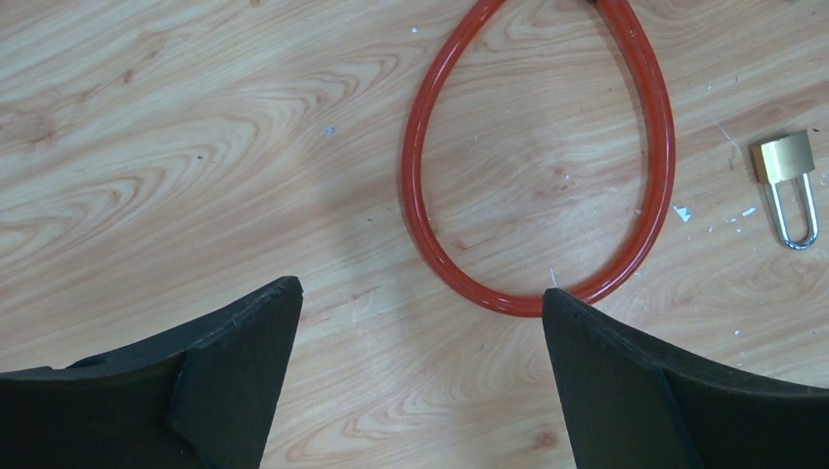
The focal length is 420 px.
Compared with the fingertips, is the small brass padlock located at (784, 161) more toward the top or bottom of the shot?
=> Top
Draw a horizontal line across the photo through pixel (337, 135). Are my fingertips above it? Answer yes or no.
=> No
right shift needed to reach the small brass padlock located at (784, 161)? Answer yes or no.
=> Yes
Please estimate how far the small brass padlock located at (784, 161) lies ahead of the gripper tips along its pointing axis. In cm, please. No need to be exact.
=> 12 cm
